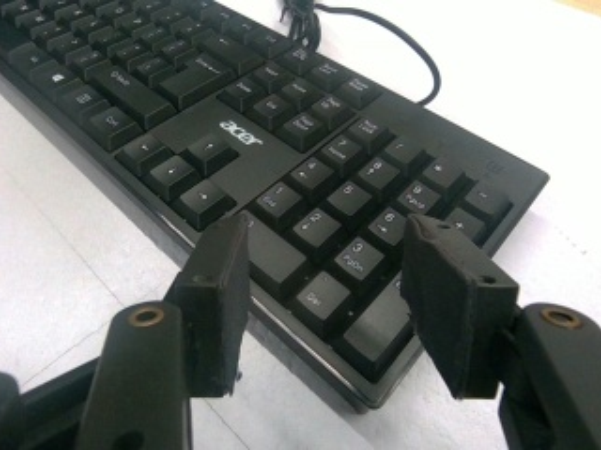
Q: How much more distant than the point at (519, 177) is the point at (474, 113) in centimetres?
A: 5.8
Q: How much more distant than the point at (173, 180) is the point at (231, 30) in centimetres?
A: 6.9
Q: How much more distant than the point at (25, 265) is the point at (385, 102) in centimetres?
A: 4.6
Q: Looking at this photo, what's the depth of the point at (521, 207) in centimetres?
A: 16.3
Q: The point at (474, 113) is how far from the point at (25, 265) in centimetres?
A: 23.2
Q: Quick check: how far is the point at (519, 177) from the point at (231, 30) in centimetres?
A: 16.7
